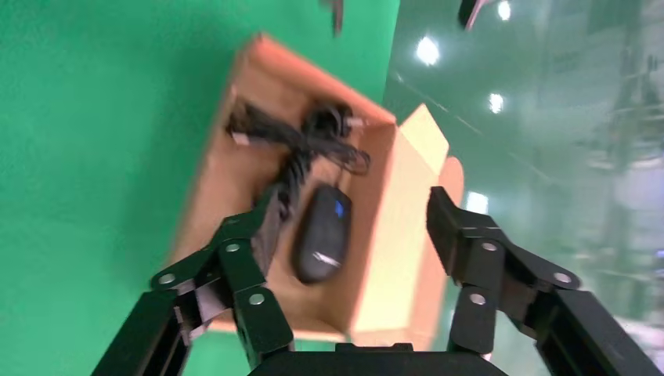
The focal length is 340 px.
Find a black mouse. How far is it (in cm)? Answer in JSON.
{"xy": [321, 233], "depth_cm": 36.4}
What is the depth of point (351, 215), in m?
0.386
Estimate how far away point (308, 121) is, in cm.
36.1
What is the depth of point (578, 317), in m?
0.085
